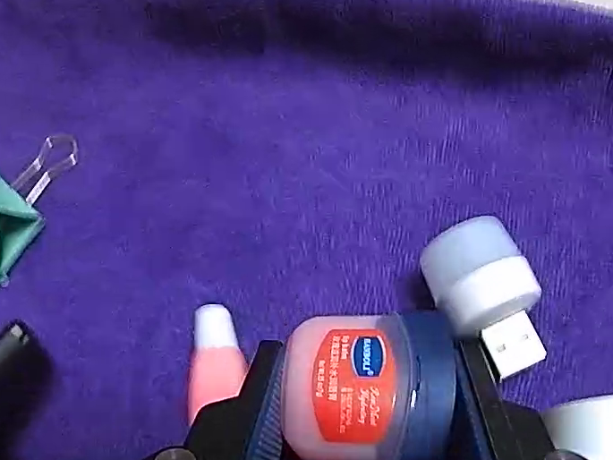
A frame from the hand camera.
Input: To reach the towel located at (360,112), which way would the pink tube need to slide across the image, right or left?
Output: right
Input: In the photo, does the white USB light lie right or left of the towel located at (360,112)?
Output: right
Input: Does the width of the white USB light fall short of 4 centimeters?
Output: yes
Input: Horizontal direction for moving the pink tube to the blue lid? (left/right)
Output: right
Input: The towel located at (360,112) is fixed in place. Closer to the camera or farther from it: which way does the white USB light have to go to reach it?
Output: farther
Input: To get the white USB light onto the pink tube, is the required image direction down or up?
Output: down
